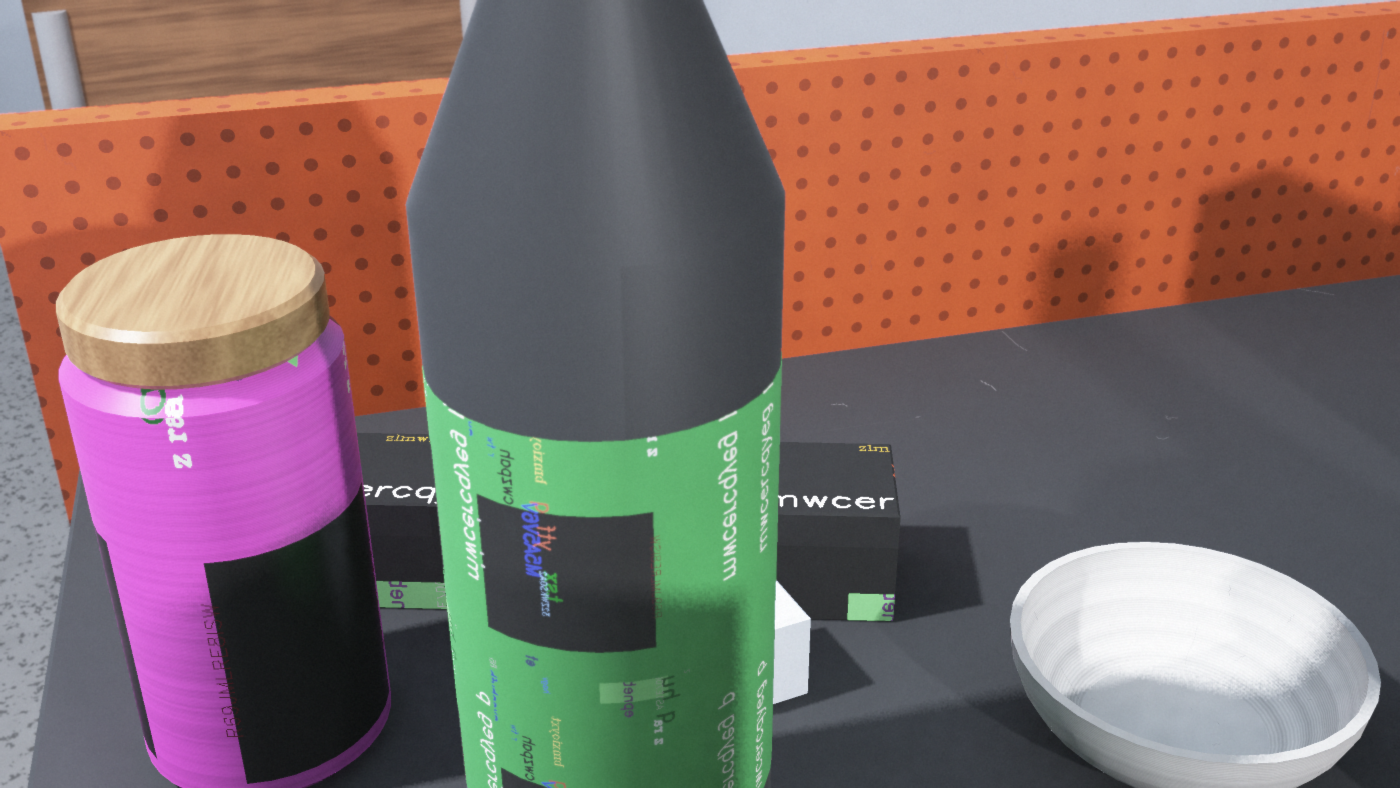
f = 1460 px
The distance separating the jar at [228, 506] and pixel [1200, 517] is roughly 34.3 cm.
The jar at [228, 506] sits 35.4 cm from the camera.
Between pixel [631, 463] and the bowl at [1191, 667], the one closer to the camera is pixel [631, 463].
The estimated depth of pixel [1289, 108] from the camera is 65.7 cm.
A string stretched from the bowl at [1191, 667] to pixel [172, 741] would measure 29.6 cm.
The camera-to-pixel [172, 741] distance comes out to 39.2 cm.
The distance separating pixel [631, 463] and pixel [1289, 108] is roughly 48.8 cm.
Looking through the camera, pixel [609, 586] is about 29.4 cm away.
